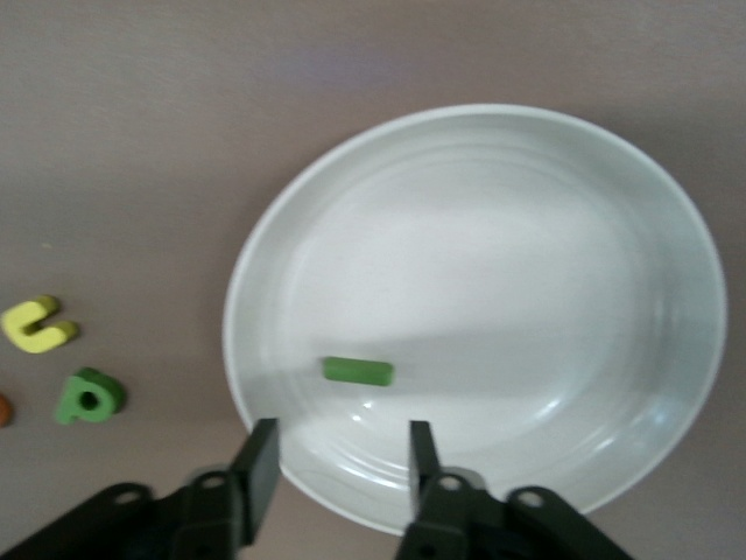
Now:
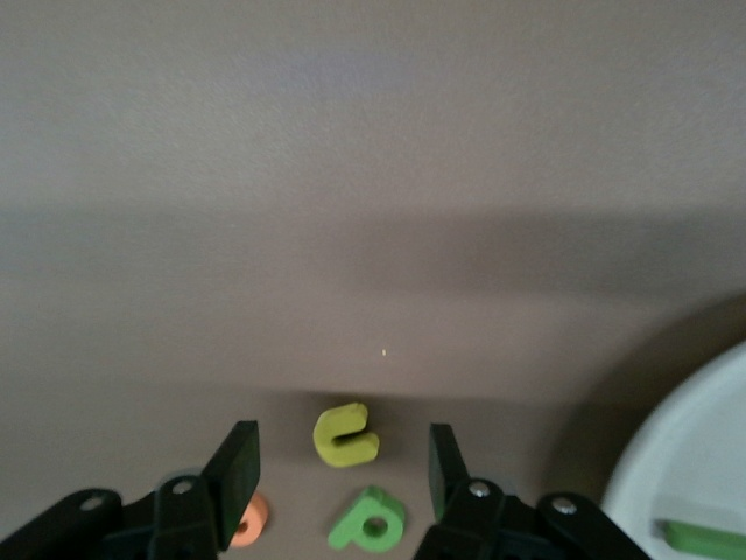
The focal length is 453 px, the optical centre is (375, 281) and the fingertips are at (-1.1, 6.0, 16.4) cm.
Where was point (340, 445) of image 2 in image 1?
[32, 333]
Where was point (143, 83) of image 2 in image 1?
out of view
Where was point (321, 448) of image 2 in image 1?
[15, 338]
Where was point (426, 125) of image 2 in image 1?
out of view
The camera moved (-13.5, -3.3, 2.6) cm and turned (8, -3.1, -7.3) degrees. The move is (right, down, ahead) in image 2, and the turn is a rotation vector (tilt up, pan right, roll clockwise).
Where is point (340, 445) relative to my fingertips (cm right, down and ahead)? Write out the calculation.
Match in image 1: (32, 333)
Lens distortion: small
Without the rotation = (32, 333) rotated by (-8, 3.1, 7.3) degrees = (55, 353)
Shift in x = 55 - 340 = -285 px
Pixels from centre = 55 - 375 = -320 px
Depth = (focal length * move right - pixels from centre * move ahead) / shift = (453 * (-13.5) - (-320) * 2.6) / (-285) = (-6115.5 - (-832)) / (-285) = -5283.5 / (-285) = 18.5 cm
Right of the camera = (x - centre x) * depth / focal length = (340 - 375) * 18.5 / 453 = -1.4 cm
Down from the camera = (y - centre y) * depth / focal length = (445 - 281) * 18.5 / 453 = 6.7 cm
Offset = (right, down, depth) - fingertips = (-1.4, 6.7, 18.5) - (-1.1, 6.0, 16.4) = (-0.3, 0.7, 2.1) cm
Is that point where the fingertips would close? no
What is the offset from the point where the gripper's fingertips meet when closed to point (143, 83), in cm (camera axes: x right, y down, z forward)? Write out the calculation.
Match in image 1: out of view, so can't triangulate
Depth by eye ~ 16.7 cm
Right of the camera ~ -8.7 cm
Down from the camera ~ -7.4 cm
Offset = (right, down, depth) - fingertips = (-8.7, -7.4, 16.7) - (-1.1, 6.0, 16.4) = (-7.6, -13.4, 0.3) cm
Is that point where the fingertips would close? no
